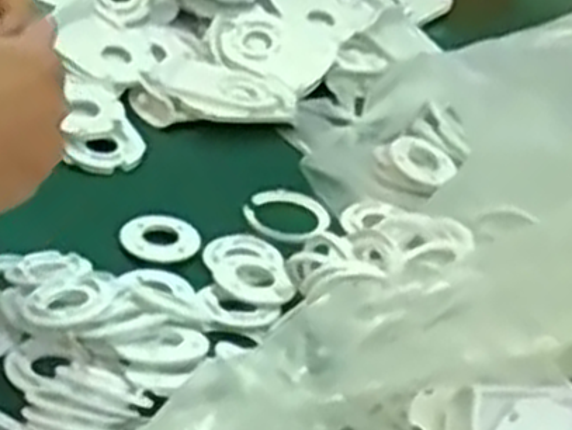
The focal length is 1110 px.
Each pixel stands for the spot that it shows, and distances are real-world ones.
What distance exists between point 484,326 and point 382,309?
1.89 inches

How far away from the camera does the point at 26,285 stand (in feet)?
1.83

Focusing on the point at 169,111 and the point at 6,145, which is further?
the point at 169,111

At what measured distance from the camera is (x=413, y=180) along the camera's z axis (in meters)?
0.73

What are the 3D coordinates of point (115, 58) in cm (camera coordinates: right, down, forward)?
(-12.2, -11.2, 79.2)

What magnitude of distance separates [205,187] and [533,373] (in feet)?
0.96

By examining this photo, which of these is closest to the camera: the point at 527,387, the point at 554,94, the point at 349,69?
the point at 527,387

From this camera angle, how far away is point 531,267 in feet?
1.68

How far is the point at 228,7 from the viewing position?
86.1 centimetres

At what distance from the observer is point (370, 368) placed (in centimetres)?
48.6

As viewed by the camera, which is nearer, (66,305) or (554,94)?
(66,305)

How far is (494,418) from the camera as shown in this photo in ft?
1.65

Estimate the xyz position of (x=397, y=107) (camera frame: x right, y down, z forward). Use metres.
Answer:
(0.069, -0.068, 0.719)

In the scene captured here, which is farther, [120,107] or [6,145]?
[120,107]

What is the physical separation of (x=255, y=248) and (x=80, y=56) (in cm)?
22.1

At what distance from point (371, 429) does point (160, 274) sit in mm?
154

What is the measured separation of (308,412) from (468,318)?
8.7cm

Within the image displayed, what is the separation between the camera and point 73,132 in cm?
71.1

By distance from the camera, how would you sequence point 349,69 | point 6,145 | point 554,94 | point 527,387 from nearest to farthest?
point 6,145, point 527,387, point 554,94, point 349,69

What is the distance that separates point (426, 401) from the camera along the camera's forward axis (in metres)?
0.53

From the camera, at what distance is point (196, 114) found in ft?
2.51

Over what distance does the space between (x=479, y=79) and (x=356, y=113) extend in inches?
3.35

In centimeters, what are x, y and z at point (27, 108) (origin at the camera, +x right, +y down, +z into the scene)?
(-11.1, -4.6, 47.2)
